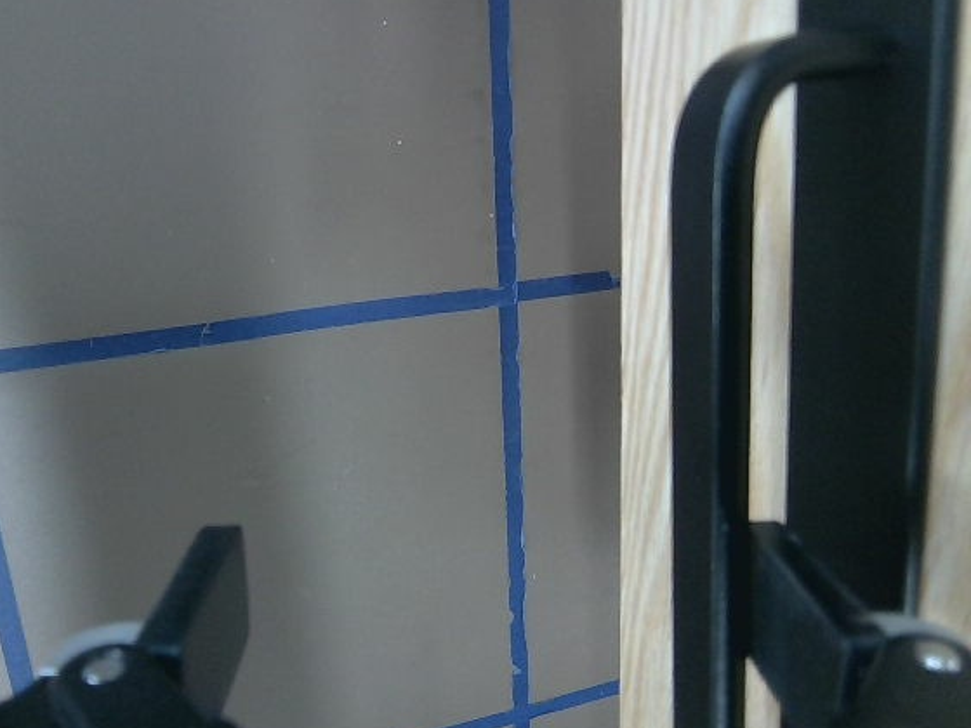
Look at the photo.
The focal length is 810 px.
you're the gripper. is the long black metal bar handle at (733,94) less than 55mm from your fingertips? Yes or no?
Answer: No.
